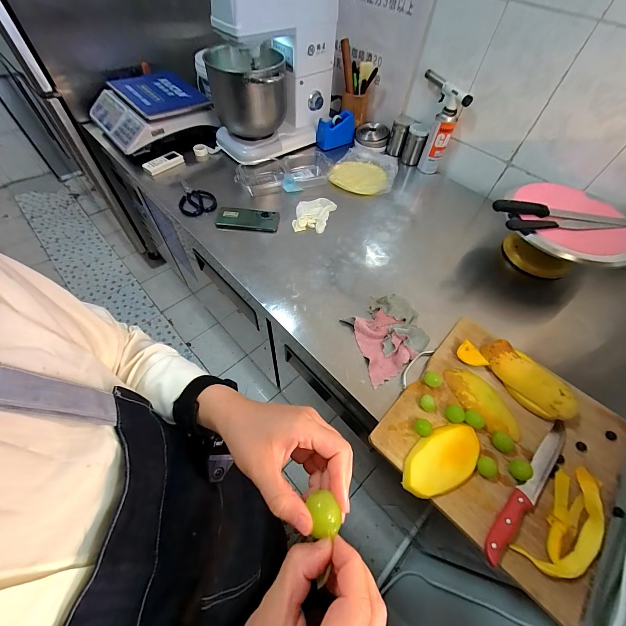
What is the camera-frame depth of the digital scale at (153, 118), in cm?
96.0
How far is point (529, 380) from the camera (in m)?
0.508
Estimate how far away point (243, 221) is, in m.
0.788
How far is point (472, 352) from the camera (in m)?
0.553
